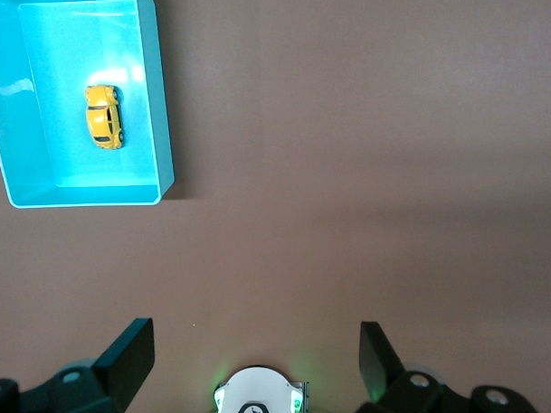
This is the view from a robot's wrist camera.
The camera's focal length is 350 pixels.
Prompt: distance from camera to pixel x=241, y=33 in mm? Digits only.
Response: 564

Prompt: How far back from the lens is pixel x=60, y=267 in mm? Digits only.
Response: 686

Prompt: Looking at this photo, what's the depth of pixel x=325, y=164 in mm? Digits only.
Response: 617

Prompt: does pixel x=470, y=376 exceed 400 mm in distance from the camera
Response: Yep

Prompt: Please estimate how far pixel x=57, y=333 lies from pixel x=60, y=267. [mm] Digits only.
Response: 155

Prompt: Can you tell how far pixel x=57, y=333 is from the camera in mm? Digits only.
Response: 728

Prompt: Estimate, in the real 3D scene, the distance from pixel x=392, y=244 to pixel x=470, y=376. [mm] Digits only.
Response: 354

